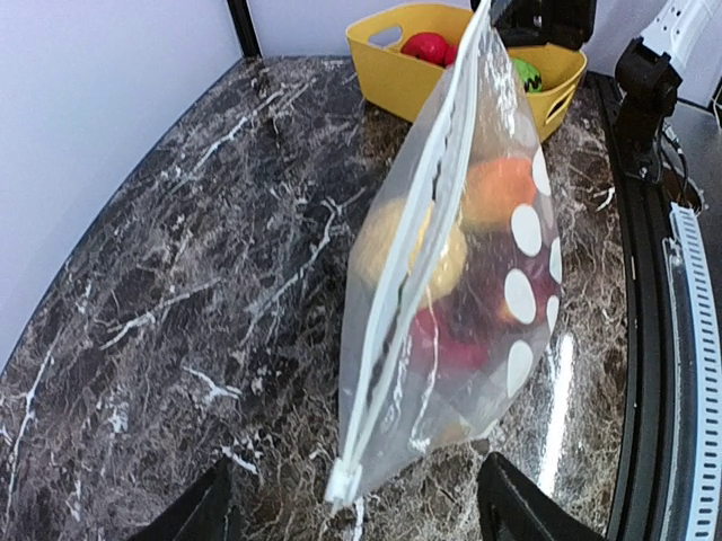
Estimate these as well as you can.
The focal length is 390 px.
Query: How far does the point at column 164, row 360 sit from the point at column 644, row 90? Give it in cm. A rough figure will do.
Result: 64 cm
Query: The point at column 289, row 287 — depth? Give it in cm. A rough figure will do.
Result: 39 cm
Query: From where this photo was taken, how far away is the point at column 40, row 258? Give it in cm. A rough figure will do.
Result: 44 cm
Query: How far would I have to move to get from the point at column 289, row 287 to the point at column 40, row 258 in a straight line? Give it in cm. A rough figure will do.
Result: 40 cm
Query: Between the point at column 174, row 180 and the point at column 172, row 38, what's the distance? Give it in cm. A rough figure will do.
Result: 31 cm
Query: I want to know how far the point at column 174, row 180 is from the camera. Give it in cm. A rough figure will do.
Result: 52 cm
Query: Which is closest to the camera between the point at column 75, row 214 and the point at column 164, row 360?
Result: The point at column 164, row 360
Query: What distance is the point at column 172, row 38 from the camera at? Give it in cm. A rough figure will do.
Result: 57 cm
